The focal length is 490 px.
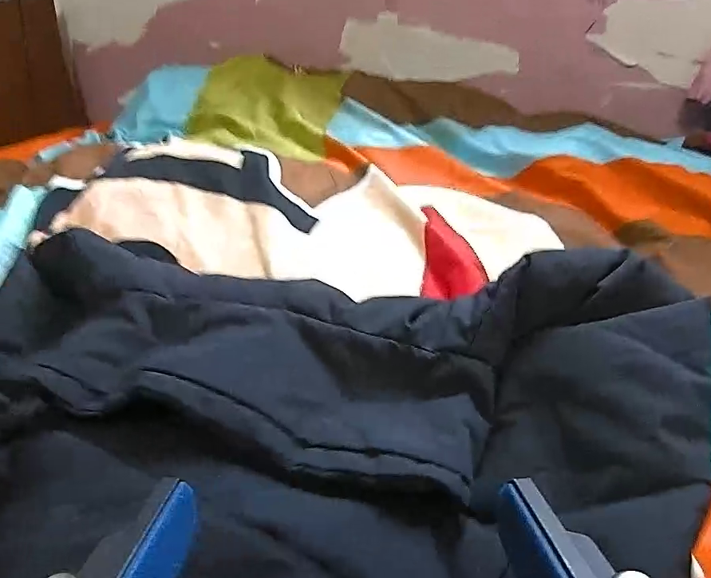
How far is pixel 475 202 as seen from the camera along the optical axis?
497 mm

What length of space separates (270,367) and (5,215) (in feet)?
1.682

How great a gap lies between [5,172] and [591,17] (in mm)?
1093

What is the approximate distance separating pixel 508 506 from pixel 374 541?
3.54 inches

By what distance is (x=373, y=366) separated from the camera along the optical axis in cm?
23.4

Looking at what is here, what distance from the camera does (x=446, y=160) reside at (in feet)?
2.016

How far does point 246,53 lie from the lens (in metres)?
1.084

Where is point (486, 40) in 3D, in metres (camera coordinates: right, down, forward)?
(0.266, -0.518, 0.892)

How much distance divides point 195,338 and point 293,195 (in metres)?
0.261

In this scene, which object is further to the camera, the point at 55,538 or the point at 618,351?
the point at 618,351

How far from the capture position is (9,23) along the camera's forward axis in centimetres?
96.3

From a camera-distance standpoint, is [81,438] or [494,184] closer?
[81,438]

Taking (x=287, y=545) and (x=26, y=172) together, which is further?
(x=26, y=172)

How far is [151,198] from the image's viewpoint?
461mm

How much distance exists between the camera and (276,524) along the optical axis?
16.7 cm

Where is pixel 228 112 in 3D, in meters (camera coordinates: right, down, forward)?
(-0.214, -0.310, 0.788)

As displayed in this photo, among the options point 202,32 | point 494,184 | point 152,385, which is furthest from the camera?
point 202,32

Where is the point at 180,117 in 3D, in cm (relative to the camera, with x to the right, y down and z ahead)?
(-31.1, -31.8, 81.2)

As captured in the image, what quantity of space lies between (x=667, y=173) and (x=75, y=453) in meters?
0.687

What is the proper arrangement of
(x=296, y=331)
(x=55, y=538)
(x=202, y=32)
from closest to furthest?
(x=55, y=538)
(x=296, y=331)
(x=202, y=32)

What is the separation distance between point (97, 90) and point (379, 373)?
1477 mm

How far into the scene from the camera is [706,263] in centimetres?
43.2

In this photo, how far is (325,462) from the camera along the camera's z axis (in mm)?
191
